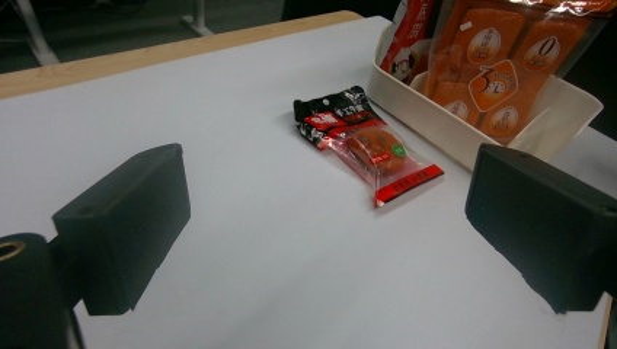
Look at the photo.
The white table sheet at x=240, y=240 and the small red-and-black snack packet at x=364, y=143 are sixteen centimetres apart.
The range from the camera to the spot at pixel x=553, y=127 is thirty-nine centimetres.
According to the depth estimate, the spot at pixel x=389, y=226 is twenty-nine centimetres from the camera.
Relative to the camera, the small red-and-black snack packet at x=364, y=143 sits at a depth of thirty-two centimetres.
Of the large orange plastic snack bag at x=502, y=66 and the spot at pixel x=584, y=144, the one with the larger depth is the spot at pixel x=584, y=144.
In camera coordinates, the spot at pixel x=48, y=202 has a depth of twenty-three centimetres.
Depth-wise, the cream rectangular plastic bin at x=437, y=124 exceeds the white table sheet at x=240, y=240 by eleven centimetres.
